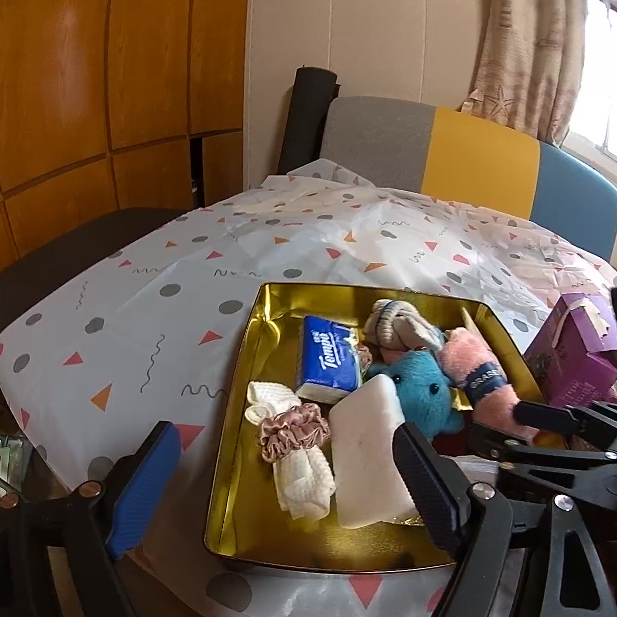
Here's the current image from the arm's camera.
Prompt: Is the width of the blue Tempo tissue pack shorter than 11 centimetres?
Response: Yes

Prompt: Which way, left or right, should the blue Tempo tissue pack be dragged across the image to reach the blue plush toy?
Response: Right

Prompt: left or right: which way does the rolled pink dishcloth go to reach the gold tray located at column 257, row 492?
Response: Left

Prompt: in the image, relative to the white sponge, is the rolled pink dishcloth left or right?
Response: Right

